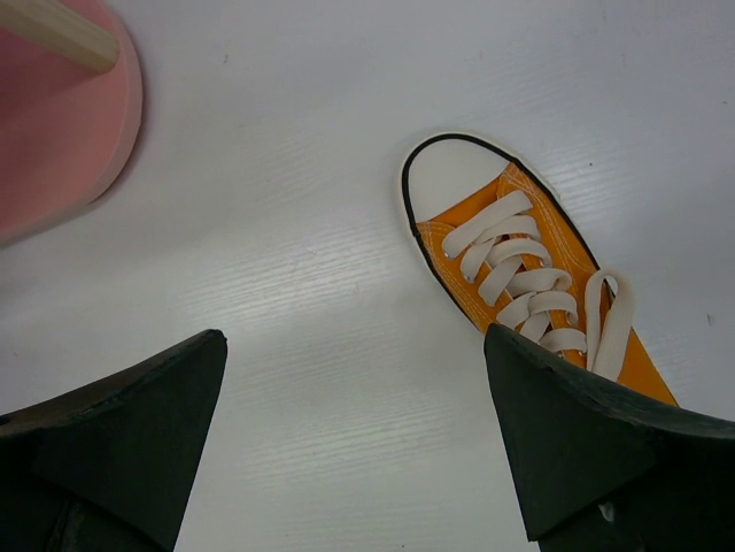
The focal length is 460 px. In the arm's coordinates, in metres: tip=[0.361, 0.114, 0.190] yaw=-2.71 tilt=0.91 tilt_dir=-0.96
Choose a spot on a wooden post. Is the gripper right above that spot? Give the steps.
Wooden post: at (47, 23)
Spot straight below the gripper: (418, 311)
Error right in the image: about -0.206 m
Error up in the image: about 0.176 m
Image right, in the arm's axes = (cos(yaw), sin(yaw)) = (cos(-2.71), sin(-2.71)) = (-0.908, -0.418)
Image up, in the arm's axes = (-sin(yaw), cos(yaw)) = (0.418, -0.908)
Move = error right * image right + error up * image up = -0.206 * (-0.908, -0.418) + 0.176 * (0.418, -0.908) = (0.261, -0.074) m
Target = tip + move = (0.361, 0.114) + (0.261, -0.074) = (0.622, 0.040) m
Distance to move = sqrt(0.261^2 + (-0.074)^2) = 0.271 m
Lined up (within 0.02 m)? 0.271 >= 0.02, so no
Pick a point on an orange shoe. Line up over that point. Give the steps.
Orange shoe: at (501, 246)
Spot straight below the gripper: (418, 311)
Error right in the image: about 0.052 m
Error up in the image: about 0.038 m
Image right, in the arm's axes = (cos(yaw), sin(yaw)) = (cos(-2.71), sin(-2.71)) = (-0.908, -0.418)
Image up, in the arm's axes = (-sin(yaw), cos(yaw)) = (0.418, -0.908)
Move = error right * image right + error up * image up = 0.052 * (-0.908, -0.418) + 0.038 * (0.418, -0.908) = (-0.031, -0.056) m
Target = tip + move = (0.361, 0.114) + (-0.031, -0.056) = (0.330, 0.058) m
Distance to move = sqrt((-0.031)^2 + (-0.056)^2) = 0.064 m
Lined up before the move (within 0.02 m)? 0.064 >= 0.02, so no
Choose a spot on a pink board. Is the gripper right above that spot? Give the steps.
Pink board: at (70, 120)
Spot straight below the gripper: (418, 311)
Error right in the image: about -0.246 m
Error up in the image: about 0.142 m
Image right, in the arm's axes = (cos(yaw), sin(yaw)) = (cos(-2.71), sin(-2.71)) = (-0.908, -0.418)
Image up, in the arm's axes = (-sin(yaw), cos(yaw)) = (0.418, -0.908)
Move = error right * image right + error up * image up = -0.246 * (-0.908, -0.418) + 0.142 * (0.418, -0.908) = (0.283, -0.026) m
Target = tip + move = (0.361, 0.114) + (0.283, -0.026) = (0.644, 0.088) m
Distance to move = sqrt(0.283^2 + (-0.026)^2) = 0.284 m
Lined up (within 0.02 m)? 0.284 >= 0.02, so no
